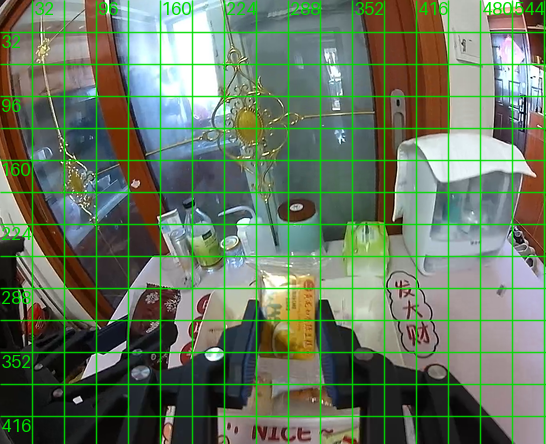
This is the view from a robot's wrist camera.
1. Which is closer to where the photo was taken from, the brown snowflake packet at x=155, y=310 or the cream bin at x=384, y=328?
the brown snowflake packet
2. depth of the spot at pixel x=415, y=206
45 cm
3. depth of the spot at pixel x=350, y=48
43 cm
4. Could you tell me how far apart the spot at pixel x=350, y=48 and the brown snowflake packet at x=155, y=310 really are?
58 cm
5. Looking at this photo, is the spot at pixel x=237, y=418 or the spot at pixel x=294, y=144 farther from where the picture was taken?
the spot at pixel x=294, y=144
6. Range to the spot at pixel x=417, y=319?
39 cm
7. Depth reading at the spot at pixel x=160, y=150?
59 cm
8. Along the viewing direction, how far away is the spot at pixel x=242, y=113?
53 cm
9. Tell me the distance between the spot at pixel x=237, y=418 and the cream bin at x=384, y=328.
27 cm
